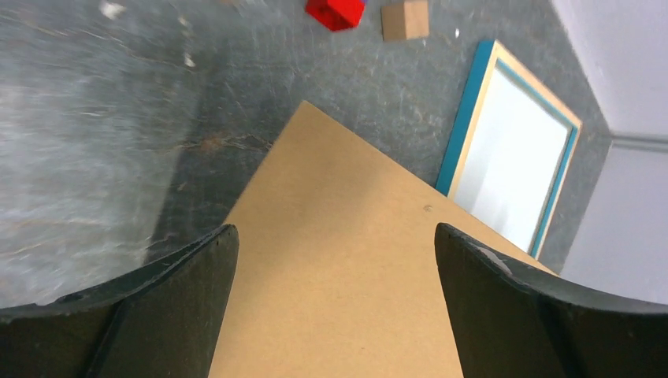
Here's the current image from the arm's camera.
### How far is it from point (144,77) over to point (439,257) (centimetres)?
20.3 centimetres

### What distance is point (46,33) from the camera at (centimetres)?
18.0 centimetres

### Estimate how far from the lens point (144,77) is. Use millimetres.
211 millimetres

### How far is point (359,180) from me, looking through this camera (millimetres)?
207 millimetres

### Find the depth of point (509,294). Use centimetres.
8.5 centimetres

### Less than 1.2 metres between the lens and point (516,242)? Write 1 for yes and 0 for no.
1

